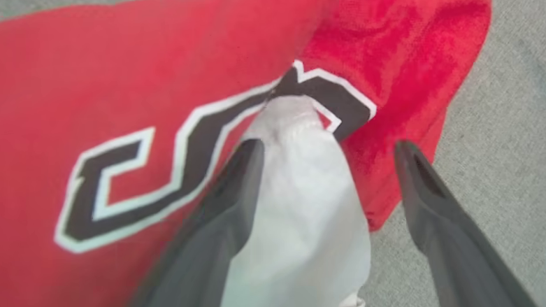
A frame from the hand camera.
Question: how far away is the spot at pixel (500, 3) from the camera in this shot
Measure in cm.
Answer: 17.3 cm

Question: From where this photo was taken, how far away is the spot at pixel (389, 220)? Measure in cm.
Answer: 16.7 cm

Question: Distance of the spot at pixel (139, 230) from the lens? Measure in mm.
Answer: 91 mm

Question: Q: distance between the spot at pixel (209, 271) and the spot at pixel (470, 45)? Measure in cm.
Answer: 13.1 cm

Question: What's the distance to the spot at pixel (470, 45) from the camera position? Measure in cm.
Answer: 13.0 cm

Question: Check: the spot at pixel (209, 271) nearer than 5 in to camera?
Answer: yes

